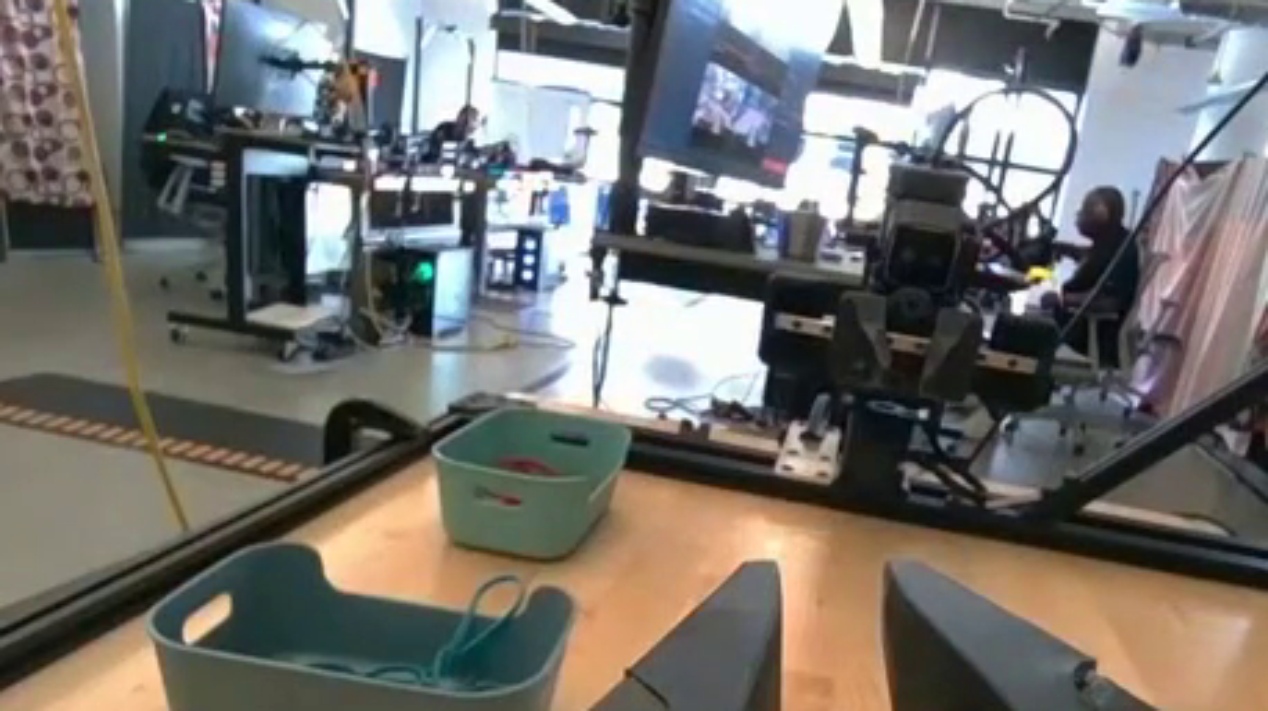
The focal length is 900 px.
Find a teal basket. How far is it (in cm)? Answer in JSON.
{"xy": [524, 515], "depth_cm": 55.9}
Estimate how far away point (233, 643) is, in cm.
38.8
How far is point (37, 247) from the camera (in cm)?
500.9
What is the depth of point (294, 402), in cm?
348.5
